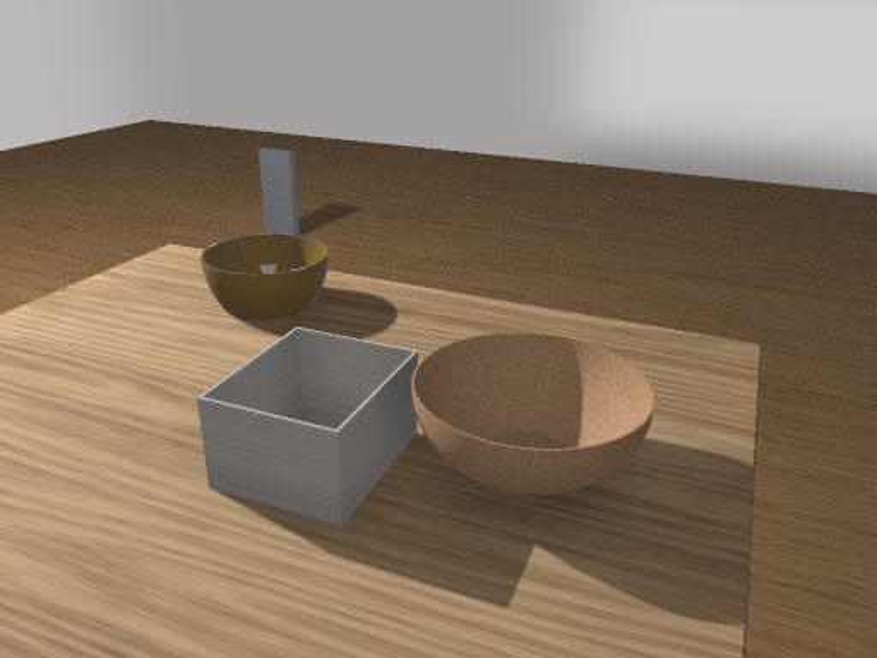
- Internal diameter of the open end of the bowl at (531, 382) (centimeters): 18.0
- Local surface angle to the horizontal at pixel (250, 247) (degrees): 83
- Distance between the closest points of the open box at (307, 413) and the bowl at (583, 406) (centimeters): 0.7
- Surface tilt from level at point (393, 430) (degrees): 90
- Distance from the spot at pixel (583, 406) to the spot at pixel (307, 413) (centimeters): 24.1
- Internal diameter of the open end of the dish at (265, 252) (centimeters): 14.1
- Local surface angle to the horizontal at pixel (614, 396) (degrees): 63
